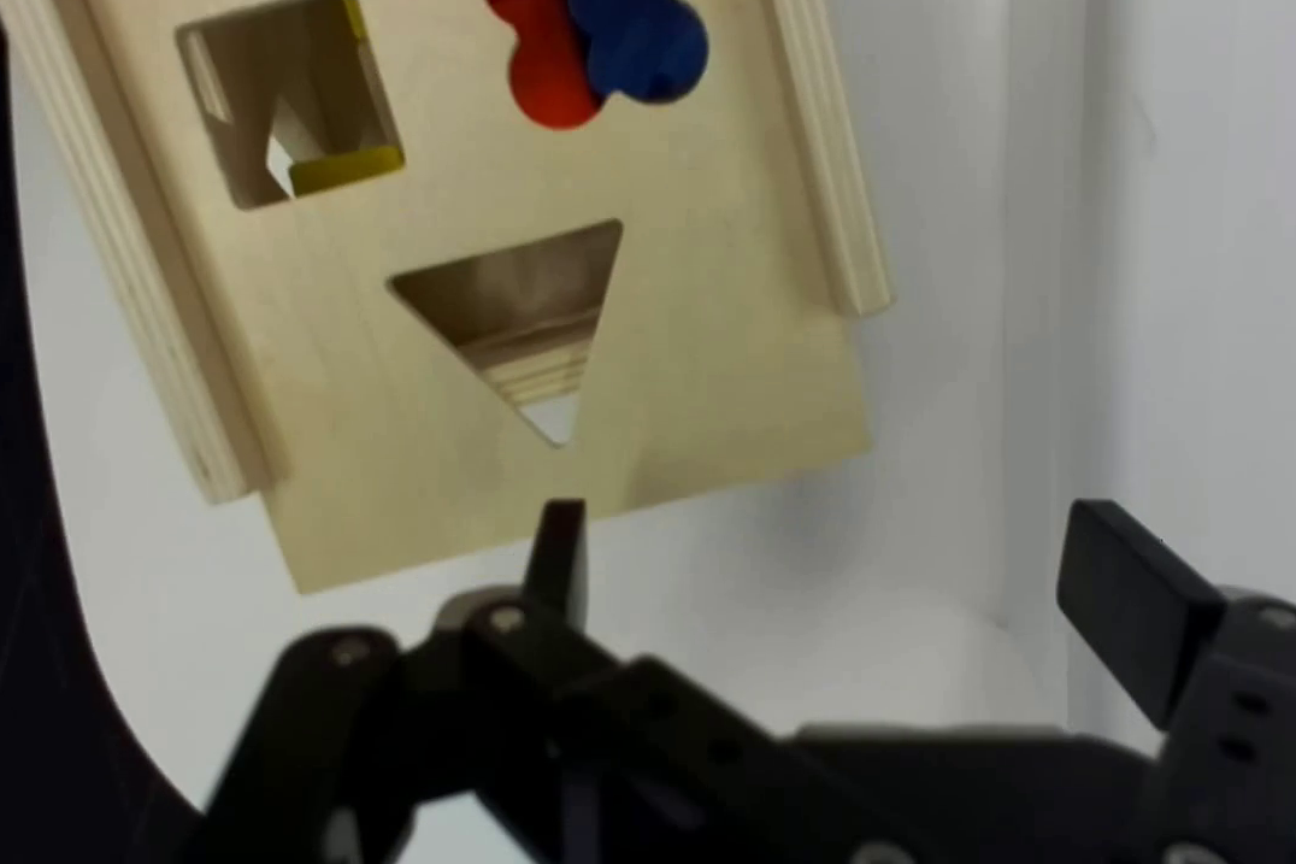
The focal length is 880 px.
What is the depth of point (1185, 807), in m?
0.074
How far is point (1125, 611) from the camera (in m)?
0.137
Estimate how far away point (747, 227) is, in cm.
17.5
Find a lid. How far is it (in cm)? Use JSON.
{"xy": [735, 395], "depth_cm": 18.3}
